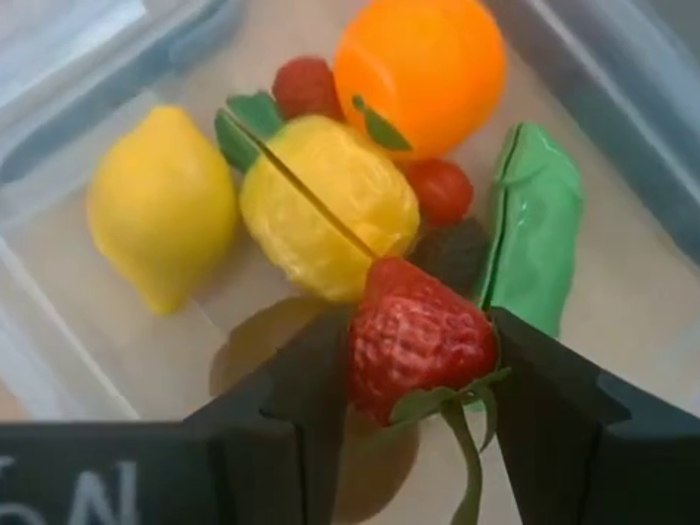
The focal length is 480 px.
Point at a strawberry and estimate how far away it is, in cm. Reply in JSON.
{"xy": [423, 346], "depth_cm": 9.0}
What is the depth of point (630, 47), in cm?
12.6
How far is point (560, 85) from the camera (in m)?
0.160
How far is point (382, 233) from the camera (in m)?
0.135
